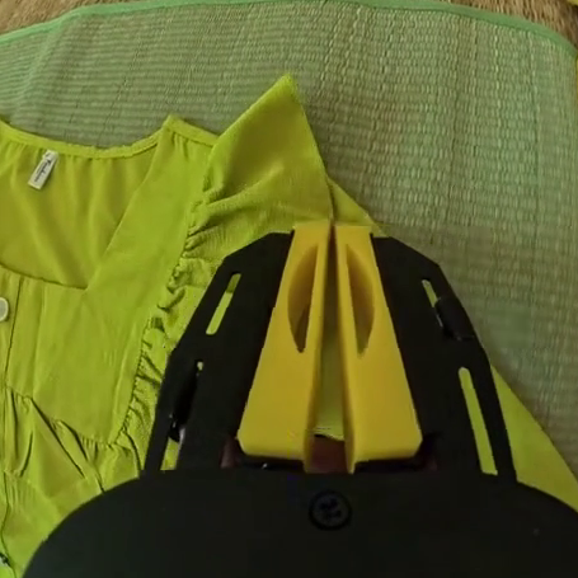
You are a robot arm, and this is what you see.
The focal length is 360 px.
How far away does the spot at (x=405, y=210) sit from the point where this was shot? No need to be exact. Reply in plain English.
From where the picture was taken, the spot at (x=405, y=210) is about 16 centimetres away.
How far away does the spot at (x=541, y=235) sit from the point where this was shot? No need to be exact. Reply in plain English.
From where the picture was taken, the spot at (x=541, y=235) is about 14 centimetres away.
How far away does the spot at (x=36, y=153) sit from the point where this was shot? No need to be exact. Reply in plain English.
From where the picture was taken, the spot at (x=36, y=153) is about 23 centimetres away.
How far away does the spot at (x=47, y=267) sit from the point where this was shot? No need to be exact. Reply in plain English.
From where the picture was taken, the spot at (x=47, y=267) is about 21 centimetres away.
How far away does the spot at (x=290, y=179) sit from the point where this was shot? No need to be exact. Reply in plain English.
From where the picture was taken, the spot at (x=290, y=179) is about 17 centimetres away.
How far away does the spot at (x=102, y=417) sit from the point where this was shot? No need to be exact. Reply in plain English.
From where the picture was taken, the spot at (x=102, y=417) is about 19 centimetres away.
